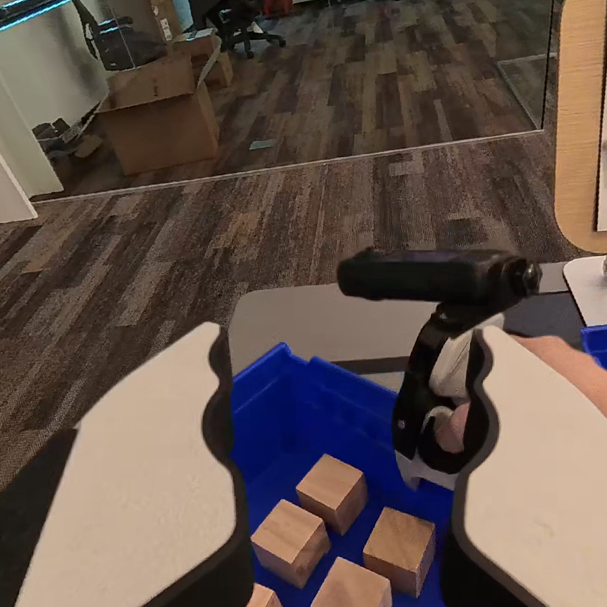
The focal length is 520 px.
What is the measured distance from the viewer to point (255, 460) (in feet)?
1.460

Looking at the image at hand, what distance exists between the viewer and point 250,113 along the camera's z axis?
3988 mm

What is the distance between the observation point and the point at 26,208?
3.141m

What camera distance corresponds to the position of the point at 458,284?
0.284 metres

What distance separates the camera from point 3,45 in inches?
148.31

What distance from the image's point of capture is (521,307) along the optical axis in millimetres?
613

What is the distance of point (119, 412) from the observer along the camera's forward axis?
3.79 inches
